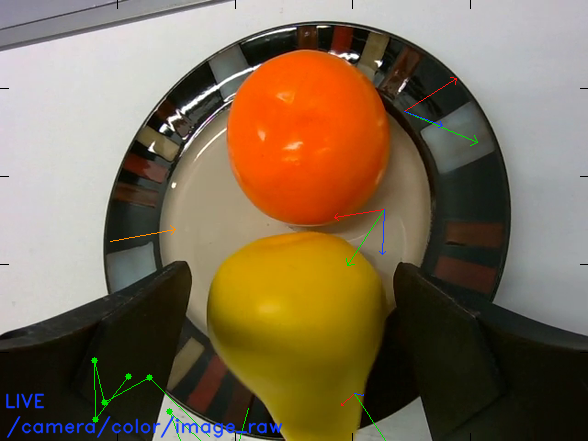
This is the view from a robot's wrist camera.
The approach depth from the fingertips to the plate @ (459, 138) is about 2.3 in.
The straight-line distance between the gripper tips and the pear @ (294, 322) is 1.3 in.
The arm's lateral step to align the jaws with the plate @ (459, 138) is 3.1 in right.
